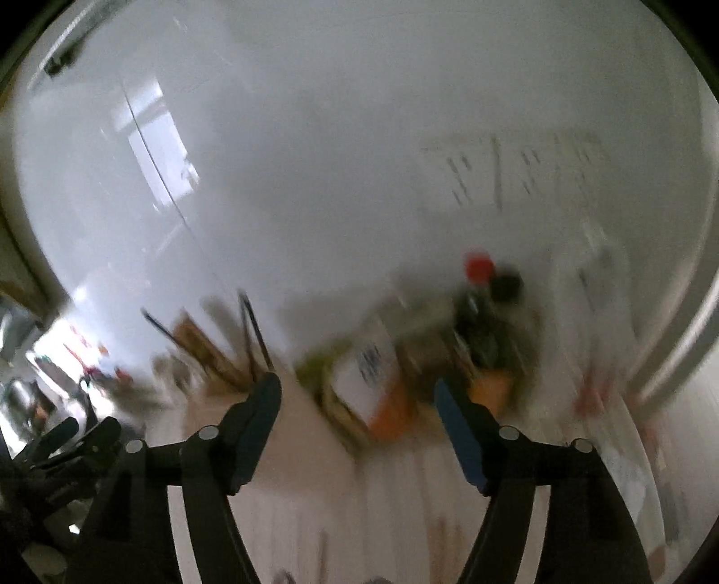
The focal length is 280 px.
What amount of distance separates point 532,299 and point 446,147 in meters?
0.249

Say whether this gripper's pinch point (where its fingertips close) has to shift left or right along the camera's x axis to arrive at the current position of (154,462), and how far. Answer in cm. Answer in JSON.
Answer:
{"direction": "left", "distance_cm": 6.2}

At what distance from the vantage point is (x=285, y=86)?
174mm

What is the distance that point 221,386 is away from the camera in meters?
0.252

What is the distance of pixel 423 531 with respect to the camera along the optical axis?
10.37 inches

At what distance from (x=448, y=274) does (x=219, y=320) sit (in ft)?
0.989

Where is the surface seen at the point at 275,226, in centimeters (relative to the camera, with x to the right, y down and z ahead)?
(-8.4, -7.6, 26.3)

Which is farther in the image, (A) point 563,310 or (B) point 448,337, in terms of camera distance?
(B) point 448,337

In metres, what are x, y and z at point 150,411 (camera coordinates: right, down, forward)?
(-0.528, 0.276, 0.517)

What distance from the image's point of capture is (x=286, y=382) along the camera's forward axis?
253mm

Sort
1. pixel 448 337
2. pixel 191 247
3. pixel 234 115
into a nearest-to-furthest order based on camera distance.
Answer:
pixel 234 115 < pixel 191 247 < pixel 448 337

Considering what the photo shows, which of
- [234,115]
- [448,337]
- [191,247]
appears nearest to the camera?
[234,115]

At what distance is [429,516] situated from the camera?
0.277 metres

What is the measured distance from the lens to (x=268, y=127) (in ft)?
0.650

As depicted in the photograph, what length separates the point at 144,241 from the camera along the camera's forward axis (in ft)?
0.830

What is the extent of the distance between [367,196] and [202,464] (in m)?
0.247

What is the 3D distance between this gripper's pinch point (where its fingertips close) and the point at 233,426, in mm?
69

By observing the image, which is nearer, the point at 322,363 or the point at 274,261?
the point at 274,261

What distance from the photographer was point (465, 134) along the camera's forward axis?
210mm

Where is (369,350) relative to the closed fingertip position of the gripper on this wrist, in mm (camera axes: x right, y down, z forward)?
(8, 13, 156)

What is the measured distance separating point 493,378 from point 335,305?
0.655 ft

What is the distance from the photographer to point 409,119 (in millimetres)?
202

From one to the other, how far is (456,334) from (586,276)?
0.178 m

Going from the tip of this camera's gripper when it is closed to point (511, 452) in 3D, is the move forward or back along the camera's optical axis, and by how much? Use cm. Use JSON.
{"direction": "back", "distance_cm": 6.7}

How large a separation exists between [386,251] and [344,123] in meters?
0.139

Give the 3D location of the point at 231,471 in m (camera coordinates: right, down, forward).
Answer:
(-0.036, 0.047, 0.061)

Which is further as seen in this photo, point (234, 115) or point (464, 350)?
point (464, 350)
